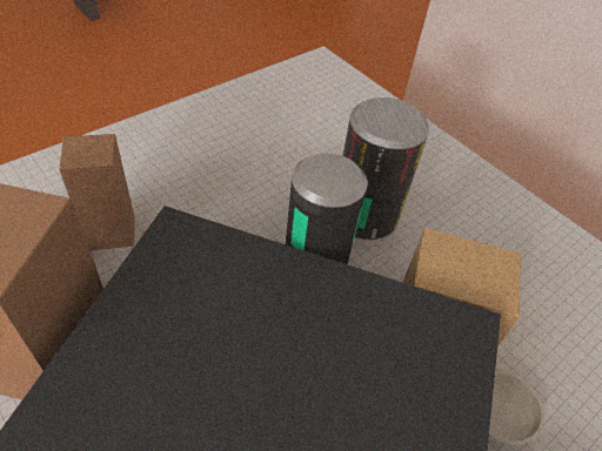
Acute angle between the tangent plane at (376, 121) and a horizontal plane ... 0°
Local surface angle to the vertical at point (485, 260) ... 90°
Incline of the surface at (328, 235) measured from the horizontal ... 90°
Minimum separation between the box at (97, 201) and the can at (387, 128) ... 18.8 cm
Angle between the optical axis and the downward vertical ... 41°
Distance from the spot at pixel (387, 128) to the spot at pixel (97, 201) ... 24.2 cm
